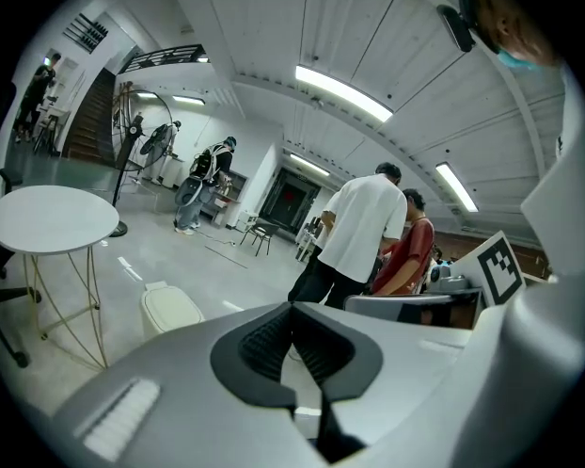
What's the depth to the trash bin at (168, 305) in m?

roughly 0.43 meters

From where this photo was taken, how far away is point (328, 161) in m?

roughly 3.81 meters

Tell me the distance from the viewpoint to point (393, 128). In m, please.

roughly 1.60 meters

